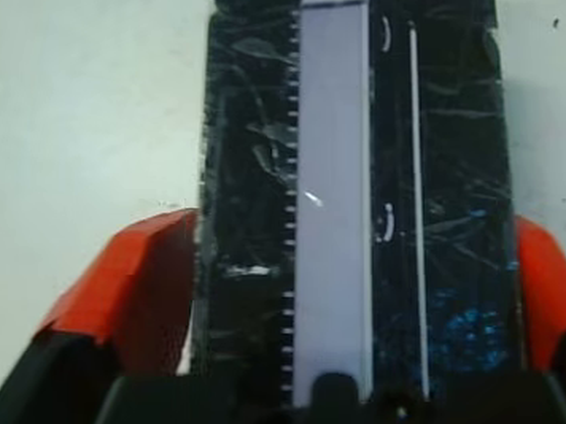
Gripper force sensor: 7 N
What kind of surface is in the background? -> A plain, pale surface
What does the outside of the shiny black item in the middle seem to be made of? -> It seems to be made of shiny plastic.
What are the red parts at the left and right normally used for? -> They look like gripper fingers, which are used for grasping and holding objects.
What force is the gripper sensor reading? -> 7 N
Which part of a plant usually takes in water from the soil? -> The roots
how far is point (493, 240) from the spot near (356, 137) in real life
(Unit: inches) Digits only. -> 1.4
